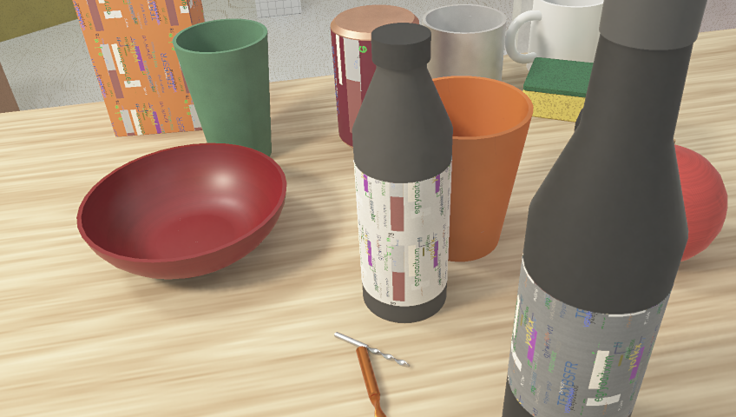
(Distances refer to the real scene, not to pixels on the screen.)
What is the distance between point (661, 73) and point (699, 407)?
22.1 centimetres

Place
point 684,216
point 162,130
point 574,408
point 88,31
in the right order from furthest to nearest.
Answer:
point 162,130 → point 88,31 → point 574,408 → point 684,216

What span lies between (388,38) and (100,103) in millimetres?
462

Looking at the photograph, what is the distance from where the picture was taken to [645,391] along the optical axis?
0.351m

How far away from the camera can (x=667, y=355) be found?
37.0 centimetres

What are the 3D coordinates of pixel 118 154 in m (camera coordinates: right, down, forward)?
(-0.228, -0.050, 0.585)

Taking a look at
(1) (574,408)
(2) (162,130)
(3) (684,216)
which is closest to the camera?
(3) (684,216)

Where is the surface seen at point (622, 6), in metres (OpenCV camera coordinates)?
(0.078, -0.062, 0.195)

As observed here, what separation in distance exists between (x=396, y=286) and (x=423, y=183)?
7.4 centimetres

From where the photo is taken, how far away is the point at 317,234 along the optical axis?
47.5 centimetres

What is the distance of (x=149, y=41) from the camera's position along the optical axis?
0.559 metres

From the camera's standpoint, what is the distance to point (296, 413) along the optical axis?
1.146ft

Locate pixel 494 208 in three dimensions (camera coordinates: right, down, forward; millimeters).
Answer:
(82, 0, 417)

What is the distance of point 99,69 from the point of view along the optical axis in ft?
1.870

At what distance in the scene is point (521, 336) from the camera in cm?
28.2

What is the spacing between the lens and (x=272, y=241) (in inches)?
18.55

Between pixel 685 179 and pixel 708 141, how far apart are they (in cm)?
20.4

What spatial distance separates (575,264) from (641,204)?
32 mm

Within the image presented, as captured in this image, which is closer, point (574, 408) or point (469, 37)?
point (574, 408)

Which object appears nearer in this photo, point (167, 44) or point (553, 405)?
point (553, 405)

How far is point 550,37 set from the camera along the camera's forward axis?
0.645m

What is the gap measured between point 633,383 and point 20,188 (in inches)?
19.72
